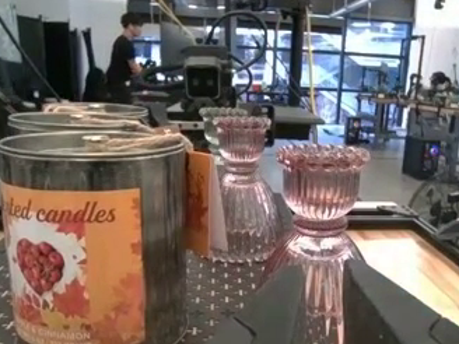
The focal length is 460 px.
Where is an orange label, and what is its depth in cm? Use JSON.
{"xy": [70, 228], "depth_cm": 17.7}
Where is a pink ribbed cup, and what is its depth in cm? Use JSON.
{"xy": [322, 168], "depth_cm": 18.1}
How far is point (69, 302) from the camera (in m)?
0.18
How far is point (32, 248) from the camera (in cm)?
18.0
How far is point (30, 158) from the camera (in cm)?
17.1
